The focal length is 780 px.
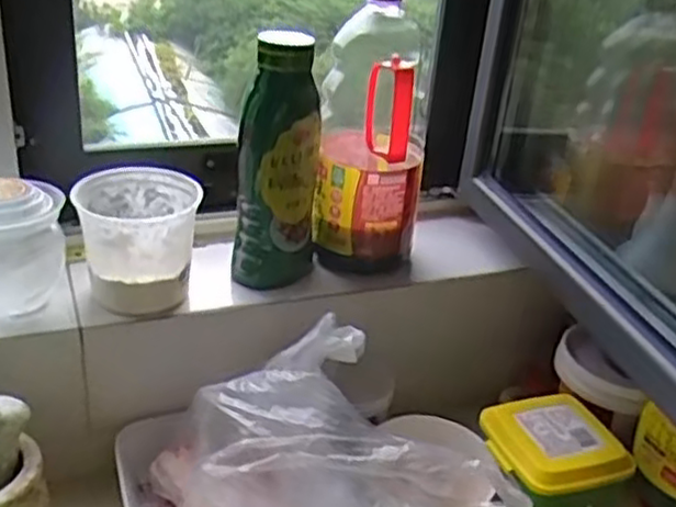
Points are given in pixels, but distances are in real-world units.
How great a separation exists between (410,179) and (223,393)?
0.968 feet

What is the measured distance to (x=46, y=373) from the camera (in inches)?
28.83

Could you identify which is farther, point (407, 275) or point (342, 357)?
point (407, 275)

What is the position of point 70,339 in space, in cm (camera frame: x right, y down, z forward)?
(-24.6, 7.9, 71.6)

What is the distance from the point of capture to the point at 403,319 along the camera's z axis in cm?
88.9

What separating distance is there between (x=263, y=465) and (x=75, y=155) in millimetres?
424

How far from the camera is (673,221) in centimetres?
75.0

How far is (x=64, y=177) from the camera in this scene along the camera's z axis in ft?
2.780

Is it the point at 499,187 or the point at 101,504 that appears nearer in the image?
the point at 101,504

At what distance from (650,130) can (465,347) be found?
1.072 feet

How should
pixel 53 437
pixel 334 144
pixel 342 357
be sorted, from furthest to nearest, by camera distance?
pixel 334 144
pixel 53 437
pixel 342 357

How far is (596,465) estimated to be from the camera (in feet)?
2.327

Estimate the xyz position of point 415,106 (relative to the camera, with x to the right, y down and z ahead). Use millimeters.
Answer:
(80, -152, 813)

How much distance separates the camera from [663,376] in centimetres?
60.8

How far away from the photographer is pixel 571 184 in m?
0.905

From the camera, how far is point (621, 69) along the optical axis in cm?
86.5

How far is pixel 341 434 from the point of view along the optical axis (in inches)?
23.84

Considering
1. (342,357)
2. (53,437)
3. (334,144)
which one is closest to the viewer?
(342,357)

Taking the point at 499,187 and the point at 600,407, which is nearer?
the point at 600,407

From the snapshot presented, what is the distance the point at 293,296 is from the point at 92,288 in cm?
19.6

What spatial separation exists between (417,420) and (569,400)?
15.3 centimetres

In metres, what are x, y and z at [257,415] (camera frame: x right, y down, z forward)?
(-0.065, 0.130, 0.627)

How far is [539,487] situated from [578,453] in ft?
0.170
